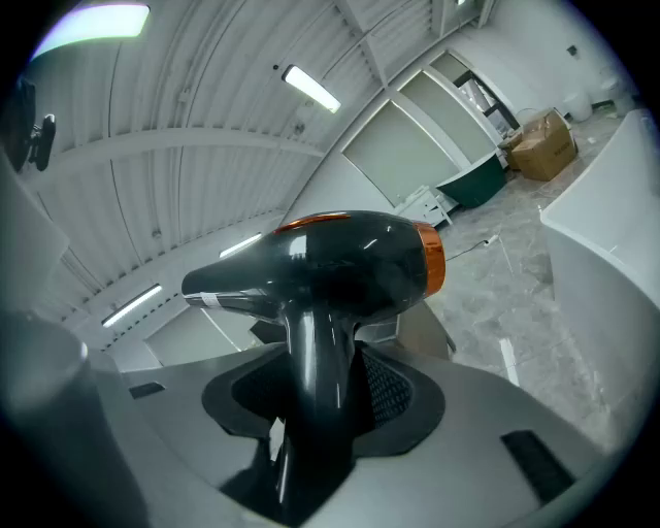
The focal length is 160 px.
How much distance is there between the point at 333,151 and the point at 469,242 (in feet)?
10.589

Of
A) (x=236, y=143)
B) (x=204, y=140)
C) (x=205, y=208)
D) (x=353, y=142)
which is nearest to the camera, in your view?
(x=204, y=140)

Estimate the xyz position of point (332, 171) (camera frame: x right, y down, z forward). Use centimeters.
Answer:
(11.1, -217.1, 332.5)

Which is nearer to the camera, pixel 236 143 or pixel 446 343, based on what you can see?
pixel 446 343

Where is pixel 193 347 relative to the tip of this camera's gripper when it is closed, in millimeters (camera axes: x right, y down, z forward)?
(-3660, 2198, 3062)

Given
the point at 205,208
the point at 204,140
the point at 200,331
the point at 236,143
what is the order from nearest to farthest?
1. the point at 204,140
2. the point at 236,143
3. the point at 205,208
4. the point at 200,331

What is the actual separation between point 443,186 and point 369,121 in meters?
2.010

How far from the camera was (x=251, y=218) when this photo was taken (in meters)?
3.296

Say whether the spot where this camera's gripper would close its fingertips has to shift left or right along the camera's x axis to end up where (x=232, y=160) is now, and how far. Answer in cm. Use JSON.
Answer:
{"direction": "left", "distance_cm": 128.7}

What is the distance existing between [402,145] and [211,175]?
132.36 inches

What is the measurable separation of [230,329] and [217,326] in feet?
1.263

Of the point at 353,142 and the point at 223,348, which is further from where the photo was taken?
the point at 223,348

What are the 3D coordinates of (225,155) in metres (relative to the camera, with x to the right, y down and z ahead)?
(-1.304, -1.395, 1.532)

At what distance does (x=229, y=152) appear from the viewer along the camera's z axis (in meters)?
1.541

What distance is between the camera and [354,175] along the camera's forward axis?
125.20 inches

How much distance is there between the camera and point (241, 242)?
3135 mm

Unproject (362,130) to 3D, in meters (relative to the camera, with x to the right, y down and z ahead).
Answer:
(0.728, -2.824, 2.644)

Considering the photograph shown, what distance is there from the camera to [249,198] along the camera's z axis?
8.846ft

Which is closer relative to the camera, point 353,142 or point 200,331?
point 353,142

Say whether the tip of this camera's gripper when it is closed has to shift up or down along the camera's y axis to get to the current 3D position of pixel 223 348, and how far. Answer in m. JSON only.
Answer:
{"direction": "down", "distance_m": 2.276}

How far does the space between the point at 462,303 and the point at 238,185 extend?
3.280m

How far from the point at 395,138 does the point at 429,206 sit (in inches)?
62.12

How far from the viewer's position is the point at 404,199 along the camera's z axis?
2.891 metres

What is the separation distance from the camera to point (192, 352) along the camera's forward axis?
3.101 metres

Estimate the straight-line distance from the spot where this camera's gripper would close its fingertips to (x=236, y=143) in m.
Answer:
2.132

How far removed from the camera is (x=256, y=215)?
11.207 ft

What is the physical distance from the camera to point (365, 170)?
3.039 metres
